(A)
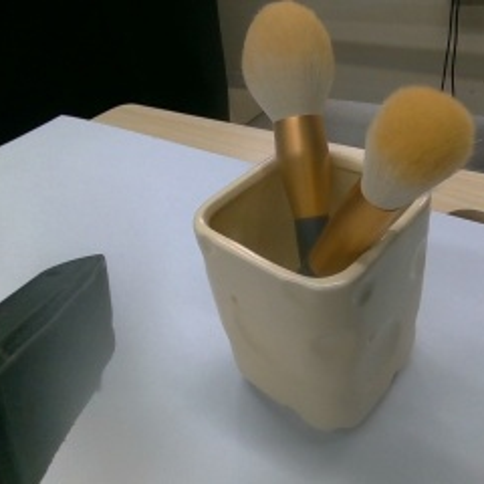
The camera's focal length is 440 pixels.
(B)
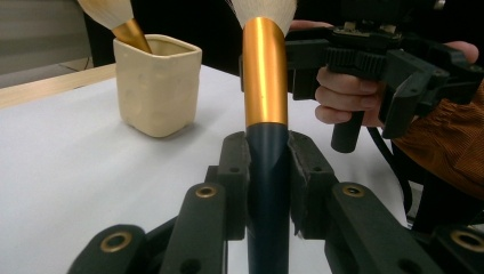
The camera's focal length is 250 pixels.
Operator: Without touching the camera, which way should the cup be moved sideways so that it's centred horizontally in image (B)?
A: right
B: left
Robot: A
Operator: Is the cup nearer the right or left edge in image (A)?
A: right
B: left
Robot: A
